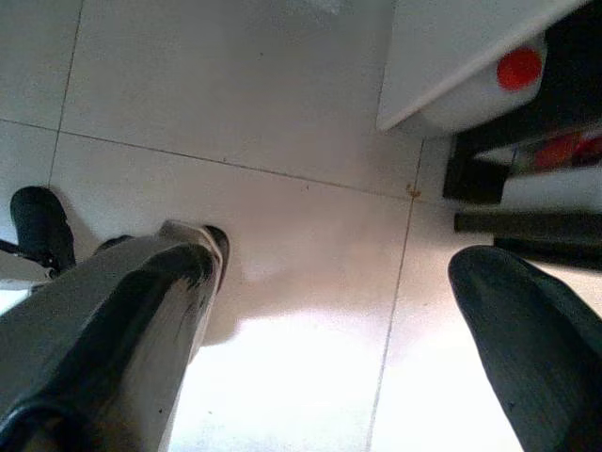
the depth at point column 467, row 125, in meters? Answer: 0.533 m.
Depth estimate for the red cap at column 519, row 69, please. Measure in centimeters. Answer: 39.7 cm.
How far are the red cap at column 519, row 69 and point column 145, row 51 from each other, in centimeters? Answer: 52.7 cm.
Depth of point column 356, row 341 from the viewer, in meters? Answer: 0.677 m.
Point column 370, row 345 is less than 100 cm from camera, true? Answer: Yes.
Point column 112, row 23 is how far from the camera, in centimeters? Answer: 58.8 cm.
